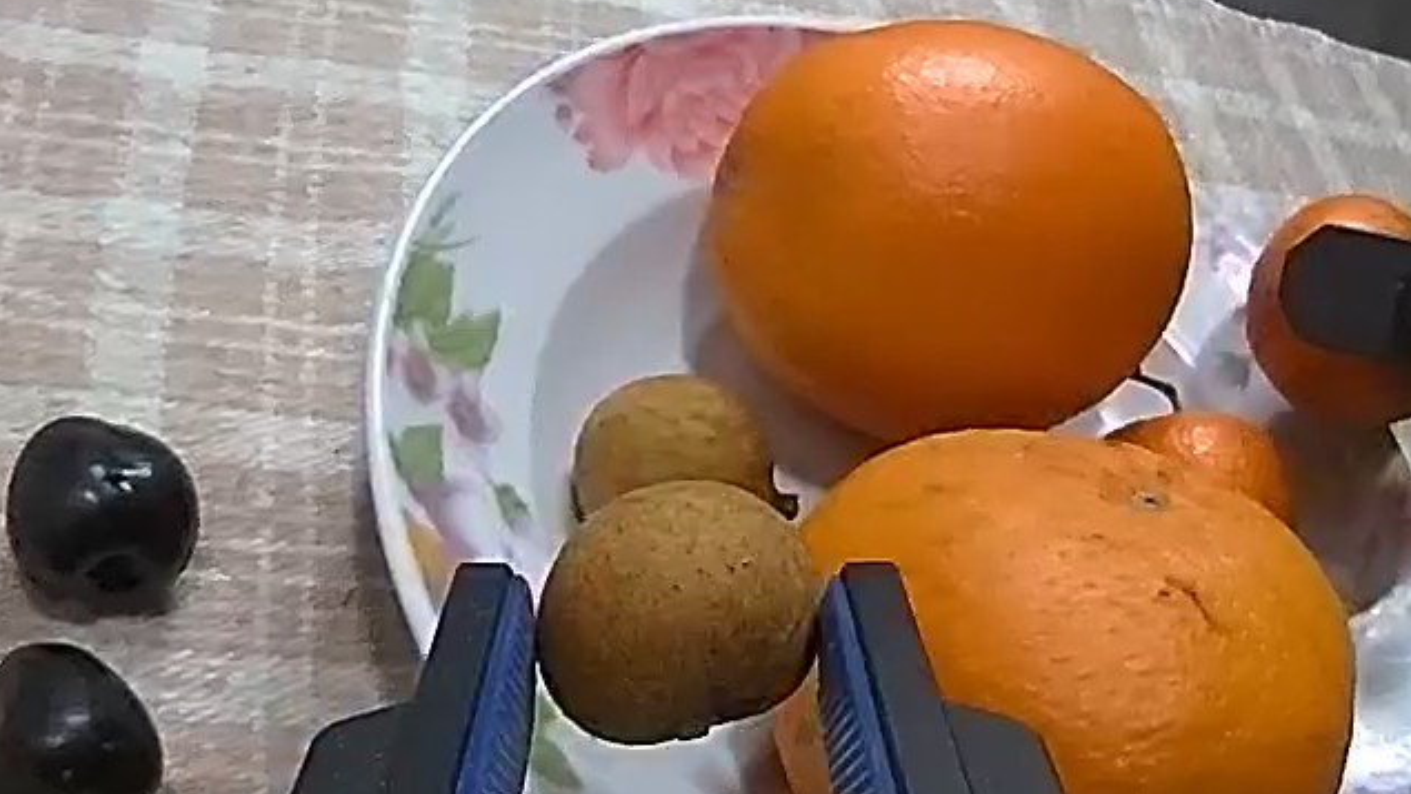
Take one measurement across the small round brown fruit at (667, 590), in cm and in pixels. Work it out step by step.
Real size: about 2.3 cm
Opposite edges: (636, 490), (711, 725)
Size in pixels = sqrt((711 - 636)^2 + (725 - 490)^2) = 247 px
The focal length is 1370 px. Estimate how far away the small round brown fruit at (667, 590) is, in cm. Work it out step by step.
Distance from the camera = focal length * real size / size in pixels = 1370 * 2.3 / 247 = 12.8 cm
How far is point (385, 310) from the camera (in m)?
0.17
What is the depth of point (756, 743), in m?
0.17
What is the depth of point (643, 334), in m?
0.21
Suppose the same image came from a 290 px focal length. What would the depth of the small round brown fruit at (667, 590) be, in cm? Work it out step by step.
Distance from the camera = focal length * real size / size in pixels = 290 * 2.3 / 247 = 2.7 cm
